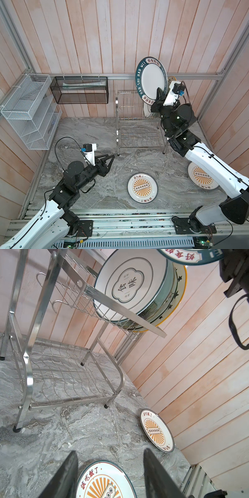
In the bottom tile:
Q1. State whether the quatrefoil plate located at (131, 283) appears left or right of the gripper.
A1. Confirmed: right.

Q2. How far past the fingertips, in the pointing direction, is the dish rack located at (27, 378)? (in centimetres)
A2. 16.7 centimetres in the pointing direction.

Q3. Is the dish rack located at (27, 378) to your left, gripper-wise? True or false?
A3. true

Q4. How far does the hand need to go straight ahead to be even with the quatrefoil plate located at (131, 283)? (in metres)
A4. Close to 0.345 metres.

